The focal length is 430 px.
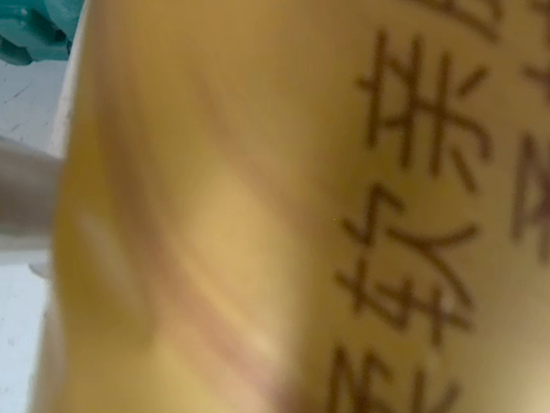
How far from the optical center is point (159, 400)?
2.01 inches

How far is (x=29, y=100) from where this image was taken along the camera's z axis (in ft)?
0.73

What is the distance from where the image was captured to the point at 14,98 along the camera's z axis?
22.4 centimetres

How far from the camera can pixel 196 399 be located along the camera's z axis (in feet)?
0.16

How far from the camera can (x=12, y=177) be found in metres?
0.10

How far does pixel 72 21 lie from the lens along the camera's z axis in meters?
0.17

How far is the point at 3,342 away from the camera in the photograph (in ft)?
0.71

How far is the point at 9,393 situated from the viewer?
214mm
